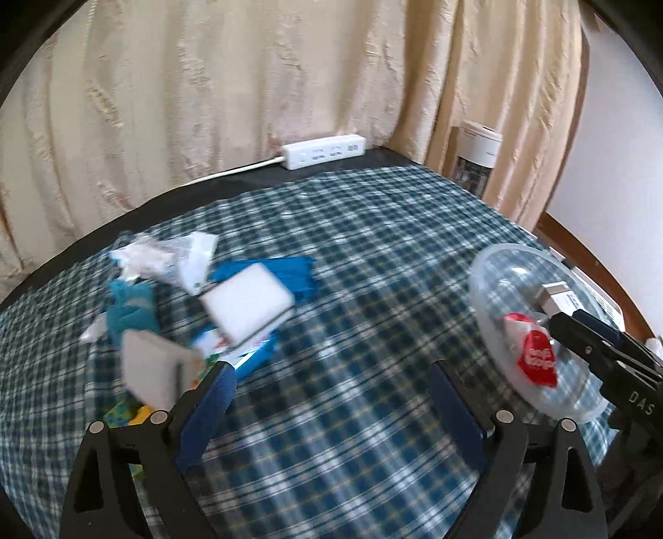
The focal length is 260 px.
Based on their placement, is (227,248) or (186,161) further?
(186,161)

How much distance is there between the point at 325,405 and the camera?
16.8 centimetres

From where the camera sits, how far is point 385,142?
534 millimetres

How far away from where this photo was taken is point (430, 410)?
0.165 meters

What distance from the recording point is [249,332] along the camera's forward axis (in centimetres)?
15.7

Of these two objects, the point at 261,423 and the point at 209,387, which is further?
the point at 261,423

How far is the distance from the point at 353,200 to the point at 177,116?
1.056ft

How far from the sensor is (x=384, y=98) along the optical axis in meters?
0.430

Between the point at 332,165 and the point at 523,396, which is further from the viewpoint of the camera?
the point at 332,165

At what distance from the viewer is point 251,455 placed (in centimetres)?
14.0

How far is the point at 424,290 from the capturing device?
0.795 feet

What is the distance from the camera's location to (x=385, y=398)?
172 millimetres

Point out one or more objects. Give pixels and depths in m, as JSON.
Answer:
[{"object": "white flat box", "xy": [248, 307], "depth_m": 0.162}, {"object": "curtain", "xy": [206, 91], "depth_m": 0.273}]

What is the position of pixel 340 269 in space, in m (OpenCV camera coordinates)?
(0.007, -0.022, 0.259)

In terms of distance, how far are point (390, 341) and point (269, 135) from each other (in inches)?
16.42

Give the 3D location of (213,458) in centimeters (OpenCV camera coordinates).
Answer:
(-8.3, 11.6, 13.4)

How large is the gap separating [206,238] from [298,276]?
11.1 centimetres

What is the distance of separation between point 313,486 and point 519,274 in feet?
1.060
